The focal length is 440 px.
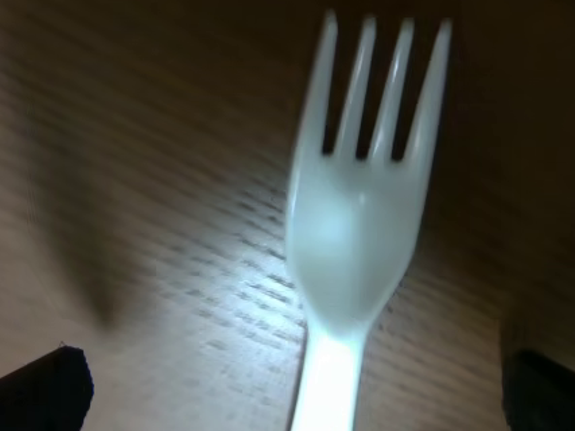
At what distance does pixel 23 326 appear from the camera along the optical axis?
109 millimetres

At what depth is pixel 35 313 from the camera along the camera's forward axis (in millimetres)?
107

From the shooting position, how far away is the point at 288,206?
0.090 meters

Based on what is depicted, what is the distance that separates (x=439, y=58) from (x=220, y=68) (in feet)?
0.129

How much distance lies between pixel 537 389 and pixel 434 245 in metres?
0.033

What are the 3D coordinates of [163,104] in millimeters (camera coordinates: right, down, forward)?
(-24, -21, 84)

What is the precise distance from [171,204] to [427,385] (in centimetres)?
7.7

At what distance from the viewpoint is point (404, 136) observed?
8.2cm

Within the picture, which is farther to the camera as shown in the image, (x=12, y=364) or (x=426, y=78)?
(x=12, y=364)

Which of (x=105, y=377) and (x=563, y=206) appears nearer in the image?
(x=563, y=206)

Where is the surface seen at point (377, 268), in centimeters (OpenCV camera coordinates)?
(1.9, 1.1, 9.2)

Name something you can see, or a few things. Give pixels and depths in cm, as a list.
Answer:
- white fork [360,230]: 8.9 cm

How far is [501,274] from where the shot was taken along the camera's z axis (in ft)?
0.311

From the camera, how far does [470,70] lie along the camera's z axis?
0.078 metres

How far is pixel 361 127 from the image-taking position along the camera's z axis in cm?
8.2

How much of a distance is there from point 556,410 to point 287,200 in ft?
0.201

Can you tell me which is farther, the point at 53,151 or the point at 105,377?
the point at 105,377

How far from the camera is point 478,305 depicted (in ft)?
0.323
